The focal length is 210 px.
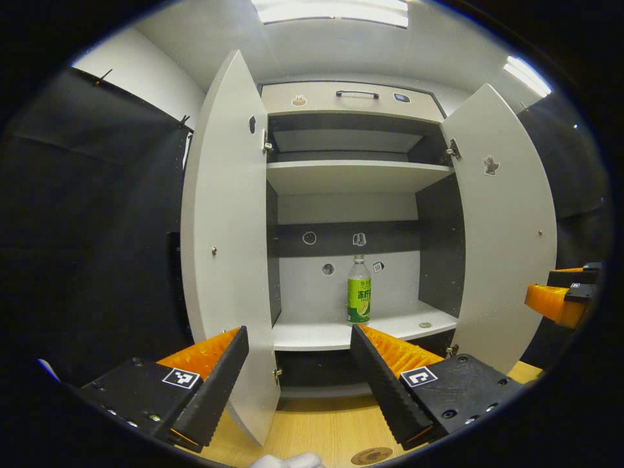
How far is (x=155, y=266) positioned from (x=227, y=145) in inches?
32.12

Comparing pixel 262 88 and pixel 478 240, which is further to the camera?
pixel 262 88

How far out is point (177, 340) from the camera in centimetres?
72.6

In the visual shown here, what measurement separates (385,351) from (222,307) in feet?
0.496

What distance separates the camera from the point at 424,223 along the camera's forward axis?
2.009 ft

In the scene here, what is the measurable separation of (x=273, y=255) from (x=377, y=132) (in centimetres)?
48.2

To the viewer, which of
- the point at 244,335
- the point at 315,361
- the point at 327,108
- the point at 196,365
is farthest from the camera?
the point at 315,361

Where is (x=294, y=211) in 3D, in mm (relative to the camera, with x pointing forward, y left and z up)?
(640, 55, 79)

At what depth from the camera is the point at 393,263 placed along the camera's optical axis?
64.7 centimetres

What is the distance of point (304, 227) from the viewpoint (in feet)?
2.097

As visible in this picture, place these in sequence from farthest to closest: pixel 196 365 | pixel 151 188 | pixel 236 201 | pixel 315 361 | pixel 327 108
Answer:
1. pixel 151 188
2. pixel 315 361
3. pixel 327 108
4. pixel 236 201
5. pixel 196 365

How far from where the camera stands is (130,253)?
0.581m

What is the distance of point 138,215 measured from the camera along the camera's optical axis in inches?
24.55

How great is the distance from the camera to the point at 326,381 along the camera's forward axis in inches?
16.67

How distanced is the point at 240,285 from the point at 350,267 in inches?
18.09

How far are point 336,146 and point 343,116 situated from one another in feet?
0.600

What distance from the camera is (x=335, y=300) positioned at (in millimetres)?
636

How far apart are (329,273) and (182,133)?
3.544 feet

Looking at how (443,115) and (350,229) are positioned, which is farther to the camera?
(350,229)

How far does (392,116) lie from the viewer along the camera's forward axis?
0.404 meters

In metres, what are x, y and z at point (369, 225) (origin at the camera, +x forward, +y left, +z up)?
(0.648, -0.185, 0.030)

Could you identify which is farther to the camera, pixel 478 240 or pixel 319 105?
pixel 319 105

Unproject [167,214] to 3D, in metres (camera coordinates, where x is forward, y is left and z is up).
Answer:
(0.793, 0.669, 0.105)
